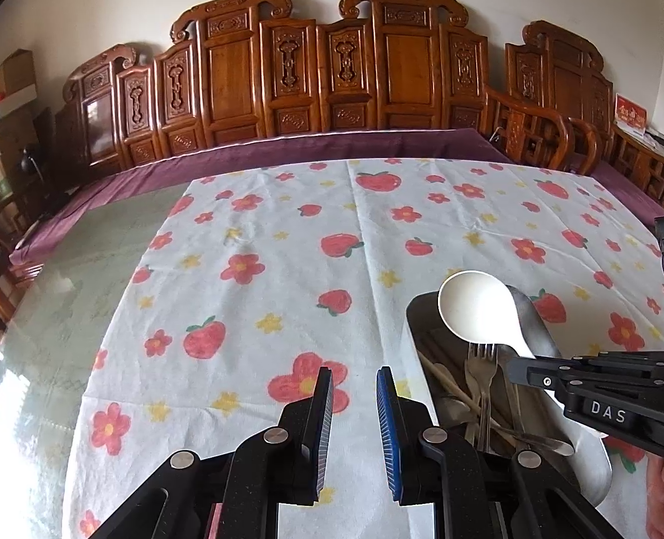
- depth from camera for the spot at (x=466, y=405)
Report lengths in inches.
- approximately 8.0in
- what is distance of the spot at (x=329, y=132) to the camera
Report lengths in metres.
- approximately 1.125m
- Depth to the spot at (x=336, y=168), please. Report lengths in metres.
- approximately 0.575m
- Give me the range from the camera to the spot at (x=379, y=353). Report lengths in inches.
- approximately 10.6in
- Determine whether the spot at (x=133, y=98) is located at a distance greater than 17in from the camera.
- yep
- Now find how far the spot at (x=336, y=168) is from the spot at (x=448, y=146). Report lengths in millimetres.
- approximately 597mm
